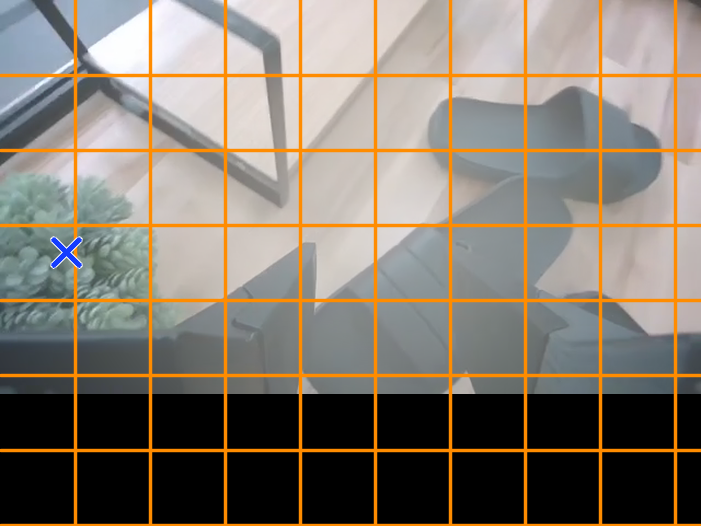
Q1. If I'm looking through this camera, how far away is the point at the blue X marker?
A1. Roughly 0.171 m from the viewpoint.

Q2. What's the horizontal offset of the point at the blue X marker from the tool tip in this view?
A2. Roughly 0.150 m to the left.

